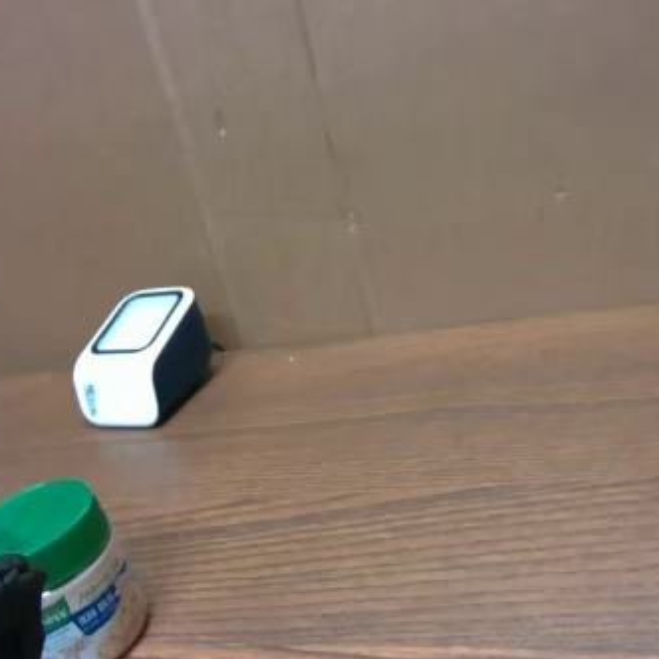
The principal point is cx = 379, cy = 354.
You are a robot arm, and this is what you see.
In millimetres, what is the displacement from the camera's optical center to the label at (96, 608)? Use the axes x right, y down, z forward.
(-141, 127, 319)
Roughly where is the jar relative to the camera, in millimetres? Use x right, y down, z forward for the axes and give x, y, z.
(-162, 83, 313)
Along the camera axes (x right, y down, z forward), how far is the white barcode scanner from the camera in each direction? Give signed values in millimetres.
(-205, 17, 551)
